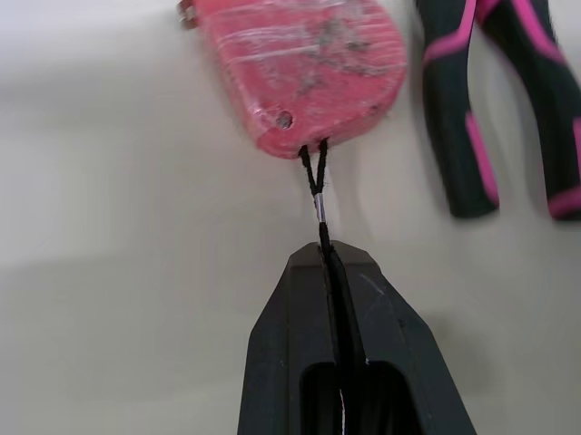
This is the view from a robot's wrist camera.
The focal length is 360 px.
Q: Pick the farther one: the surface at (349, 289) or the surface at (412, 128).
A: The surface at (412, 128), it's more distant.
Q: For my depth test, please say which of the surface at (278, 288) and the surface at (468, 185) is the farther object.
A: The surface at (468, 185) is farther.
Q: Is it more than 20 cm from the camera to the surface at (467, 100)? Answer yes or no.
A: no
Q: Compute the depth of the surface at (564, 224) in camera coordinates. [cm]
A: 11.5 cm or so.
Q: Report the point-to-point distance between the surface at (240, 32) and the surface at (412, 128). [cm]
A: The distance is about 6.3 cm.
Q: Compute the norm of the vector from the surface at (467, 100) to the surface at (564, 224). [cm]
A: About 5.1 cm, straight-line.
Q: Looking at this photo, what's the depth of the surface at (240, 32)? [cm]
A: That's 10.1 cm.
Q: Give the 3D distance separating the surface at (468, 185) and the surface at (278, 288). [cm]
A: ~6.7 cm
